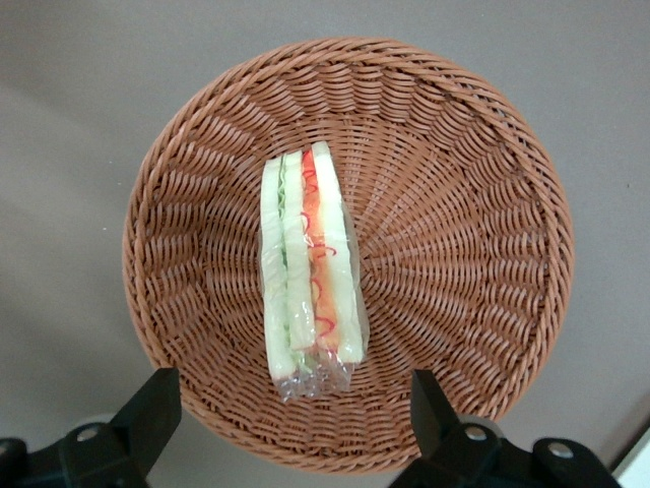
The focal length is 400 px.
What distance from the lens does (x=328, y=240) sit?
21.8 centimetres

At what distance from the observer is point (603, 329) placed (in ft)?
1.025

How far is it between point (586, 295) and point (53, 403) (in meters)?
0.456

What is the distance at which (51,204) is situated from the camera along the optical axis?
30.9 centimetres

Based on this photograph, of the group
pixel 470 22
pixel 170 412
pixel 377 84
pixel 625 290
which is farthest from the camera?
pixel 625 290

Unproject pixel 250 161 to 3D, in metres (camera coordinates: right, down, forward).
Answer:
(-0.056, -0.064, 0.285)

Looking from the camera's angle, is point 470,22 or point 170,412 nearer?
point 170,412

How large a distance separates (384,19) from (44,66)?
9.85 inches

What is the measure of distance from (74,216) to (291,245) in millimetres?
203

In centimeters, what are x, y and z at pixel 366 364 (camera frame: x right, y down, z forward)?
(3.0, 9.0, 31.0)

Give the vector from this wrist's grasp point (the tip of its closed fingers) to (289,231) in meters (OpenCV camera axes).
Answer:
(-0.009, -0.063, 0.062)

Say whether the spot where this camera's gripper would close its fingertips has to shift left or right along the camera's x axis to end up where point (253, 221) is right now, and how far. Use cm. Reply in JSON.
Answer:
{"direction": "left", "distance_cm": 4.3}

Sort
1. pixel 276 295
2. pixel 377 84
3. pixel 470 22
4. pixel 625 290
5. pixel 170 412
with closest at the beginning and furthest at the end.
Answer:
pixel 170 412 < pixel 276 295 < pixel 377 84 < pixel 470 22 < pixel 625 290

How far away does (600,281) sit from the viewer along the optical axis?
0.305 m

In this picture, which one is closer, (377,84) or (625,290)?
(377,84)

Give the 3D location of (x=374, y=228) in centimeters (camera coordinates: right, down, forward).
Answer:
(3.4, -1.5, 28.7)

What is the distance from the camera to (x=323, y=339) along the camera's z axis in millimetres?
190

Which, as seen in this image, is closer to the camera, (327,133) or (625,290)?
(327,133)

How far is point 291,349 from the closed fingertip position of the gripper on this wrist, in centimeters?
2.6

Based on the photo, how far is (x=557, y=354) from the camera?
0.318 metres

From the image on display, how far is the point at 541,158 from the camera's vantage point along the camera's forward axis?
0.768 ft

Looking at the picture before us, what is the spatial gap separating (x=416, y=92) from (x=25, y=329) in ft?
1.188

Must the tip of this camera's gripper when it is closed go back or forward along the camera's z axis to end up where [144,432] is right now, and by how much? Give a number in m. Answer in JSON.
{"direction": "back", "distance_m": 0.044}

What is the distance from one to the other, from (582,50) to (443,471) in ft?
1.008

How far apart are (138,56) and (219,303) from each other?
19.2 centimetres

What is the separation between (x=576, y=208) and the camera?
0.295m

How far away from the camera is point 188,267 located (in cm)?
29.5
